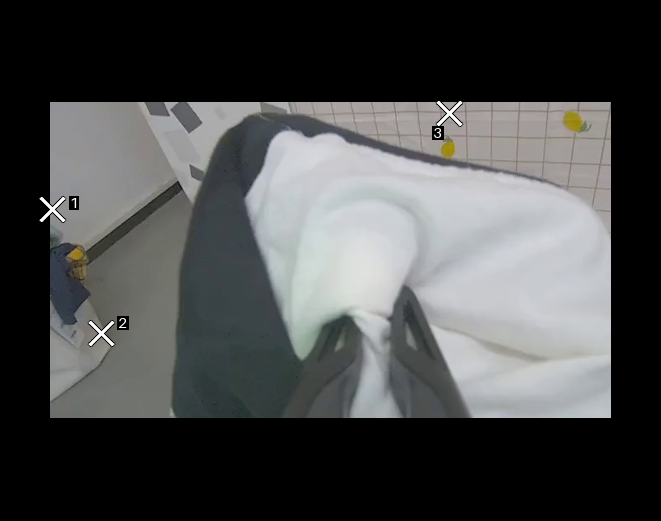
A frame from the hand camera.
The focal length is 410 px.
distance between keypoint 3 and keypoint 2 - 42.1 inches
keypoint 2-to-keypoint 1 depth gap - 9.9 inches
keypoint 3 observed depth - 30.9 inches
